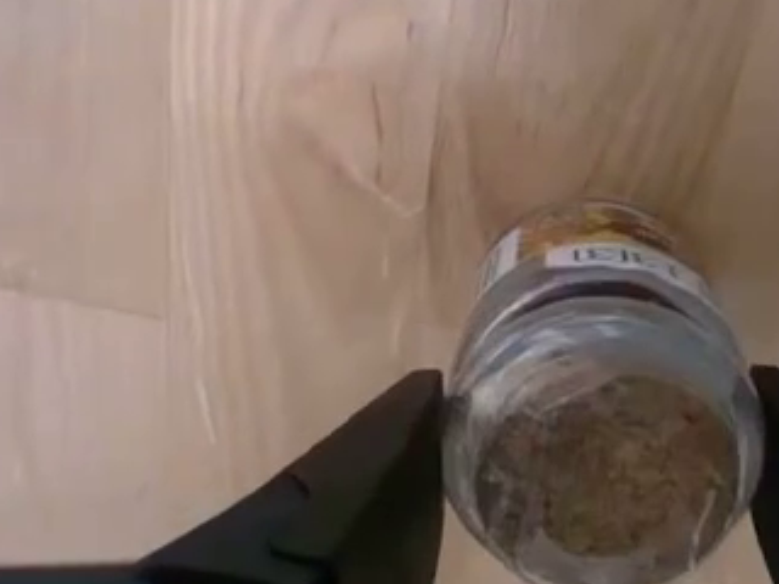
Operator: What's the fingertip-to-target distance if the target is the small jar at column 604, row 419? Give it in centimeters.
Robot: 2.1cm.
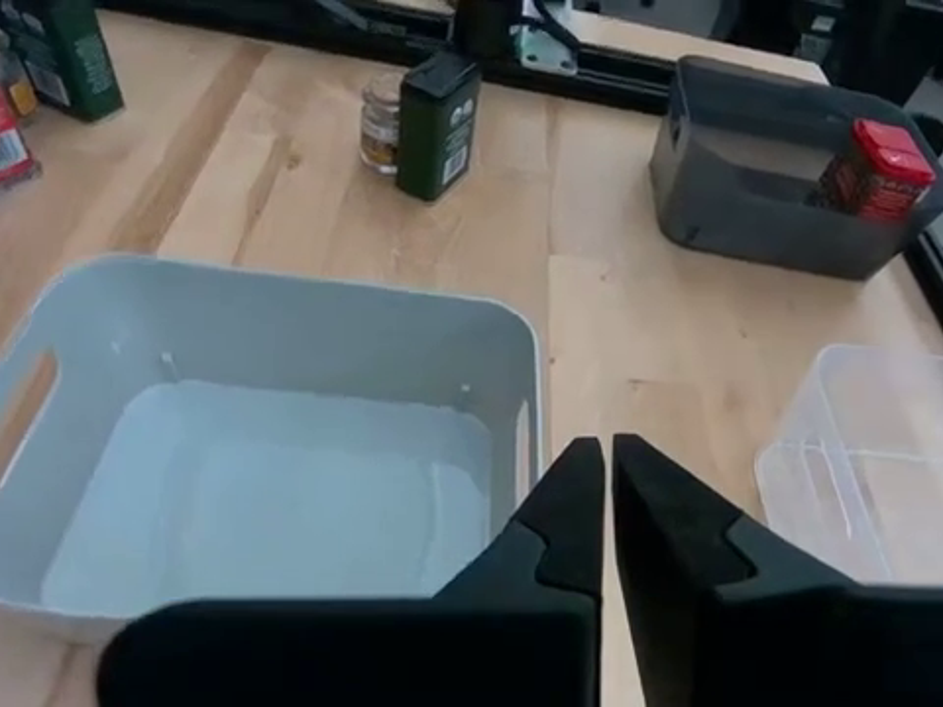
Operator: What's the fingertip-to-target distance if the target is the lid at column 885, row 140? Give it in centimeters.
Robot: 44.6cm.
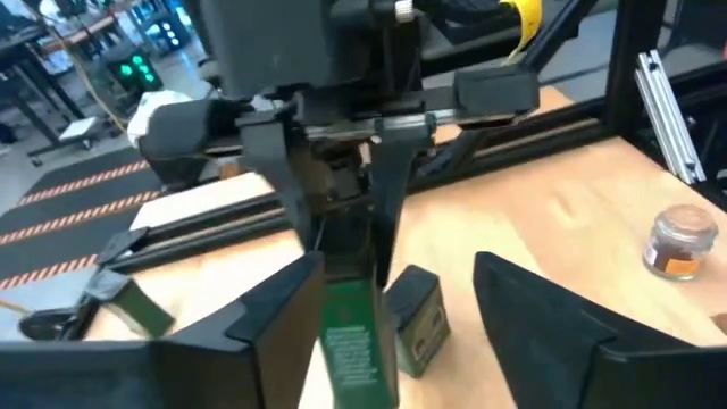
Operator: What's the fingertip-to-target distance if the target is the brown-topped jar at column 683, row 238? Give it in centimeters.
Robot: 30.2cm.
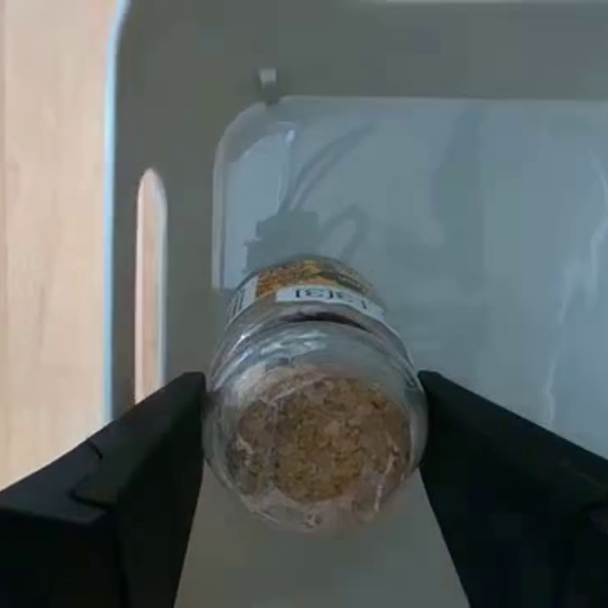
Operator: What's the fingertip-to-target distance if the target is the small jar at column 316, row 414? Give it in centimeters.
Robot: 2.5cm.
